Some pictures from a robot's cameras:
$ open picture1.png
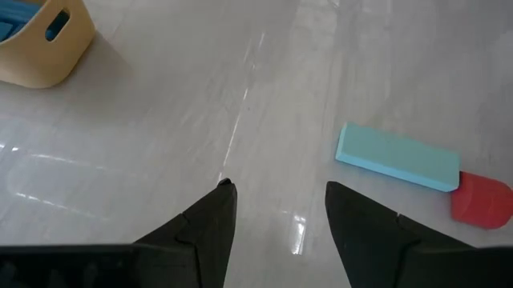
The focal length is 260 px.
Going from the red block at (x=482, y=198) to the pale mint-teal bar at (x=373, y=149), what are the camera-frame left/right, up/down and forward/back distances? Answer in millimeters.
left: 71, up: 35, forward: 17
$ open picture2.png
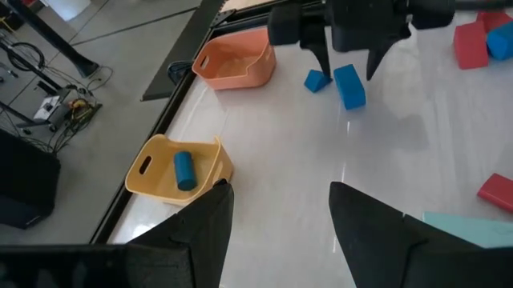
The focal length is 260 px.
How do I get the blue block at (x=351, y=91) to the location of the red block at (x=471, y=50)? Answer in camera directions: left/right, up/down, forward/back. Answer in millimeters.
right: 150, up: 50, back: 24
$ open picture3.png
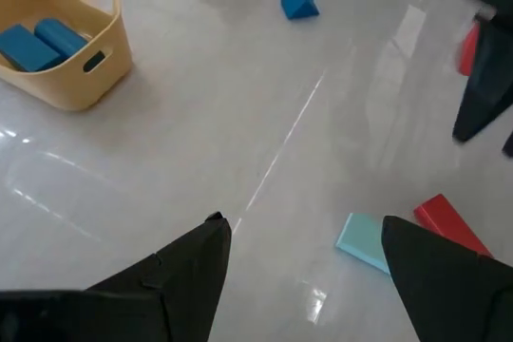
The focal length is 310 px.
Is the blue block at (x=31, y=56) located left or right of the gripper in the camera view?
left
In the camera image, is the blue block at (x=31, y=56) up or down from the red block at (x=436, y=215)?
up
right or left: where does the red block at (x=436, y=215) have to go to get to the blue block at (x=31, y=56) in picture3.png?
left
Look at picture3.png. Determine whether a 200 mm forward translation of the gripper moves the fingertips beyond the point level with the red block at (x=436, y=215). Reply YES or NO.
YES.
